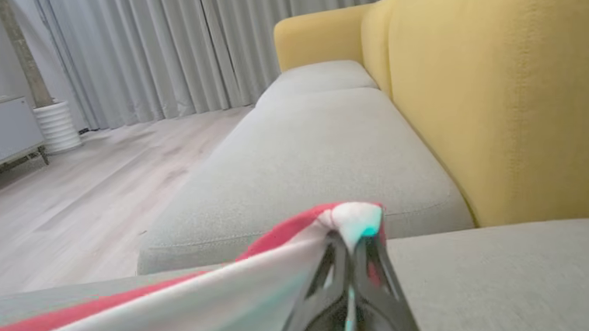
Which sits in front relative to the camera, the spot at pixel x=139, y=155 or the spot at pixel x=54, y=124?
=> The spot at pixel x=139, y=155.
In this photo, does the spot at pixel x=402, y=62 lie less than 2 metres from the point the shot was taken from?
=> Yes.
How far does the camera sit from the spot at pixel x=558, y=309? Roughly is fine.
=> 0.3 metres.
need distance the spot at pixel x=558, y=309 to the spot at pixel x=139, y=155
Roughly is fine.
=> 2.7 metres.
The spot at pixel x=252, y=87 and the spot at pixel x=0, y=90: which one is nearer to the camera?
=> The spot at pixel x=0, y=90.
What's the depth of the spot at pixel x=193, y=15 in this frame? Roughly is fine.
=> 3.6 metres.
